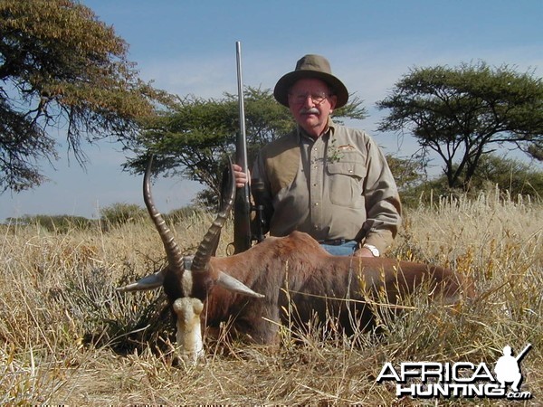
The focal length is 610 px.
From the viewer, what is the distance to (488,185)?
13766mm

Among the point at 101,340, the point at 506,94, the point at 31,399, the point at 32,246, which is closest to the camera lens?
the point at 31,399

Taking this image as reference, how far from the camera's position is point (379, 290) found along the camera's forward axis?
375cm

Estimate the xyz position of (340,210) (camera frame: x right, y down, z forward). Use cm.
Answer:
(53, 5, 466)

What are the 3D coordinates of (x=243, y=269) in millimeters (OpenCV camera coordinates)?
(-175, 416, 3893)

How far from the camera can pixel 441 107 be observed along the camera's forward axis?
67.2 feet

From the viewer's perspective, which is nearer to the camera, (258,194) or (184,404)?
(184,404)

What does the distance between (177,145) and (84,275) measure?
38.8 ft

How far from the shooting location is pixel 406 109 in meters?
21.1

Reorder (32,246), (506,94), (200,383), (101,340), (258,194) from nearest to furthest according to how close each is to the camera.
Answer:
1. (200,383)
2. (101,340)
3. (258,194)
4. (32,246)
5. (506,94)

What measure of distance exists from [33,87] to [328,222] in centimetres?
1217

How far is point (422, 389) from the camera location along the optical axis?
9.52 ft

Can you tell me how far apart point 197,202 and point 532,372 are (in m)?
11.7

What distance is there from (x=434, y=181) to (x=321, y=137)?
17373mm

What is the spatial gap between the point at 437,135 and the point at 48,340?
751 inches

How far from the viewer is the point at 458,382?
9.67ft

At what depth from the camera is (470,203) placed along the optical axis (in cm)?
779

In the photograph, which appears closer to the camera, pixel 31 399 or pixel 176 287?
pixel 31 399

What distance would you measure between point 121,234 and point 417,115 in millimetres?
15429

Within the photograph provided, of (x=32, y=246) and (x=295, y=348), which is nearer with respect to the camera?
(x=295, y=348)

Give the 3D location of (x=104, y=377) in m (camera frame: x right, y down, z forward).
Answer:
(-0.89, 0.93, 3.28)

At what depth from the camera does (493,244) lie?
4746 mm

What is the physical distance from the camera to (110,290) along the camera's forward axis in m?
4.34
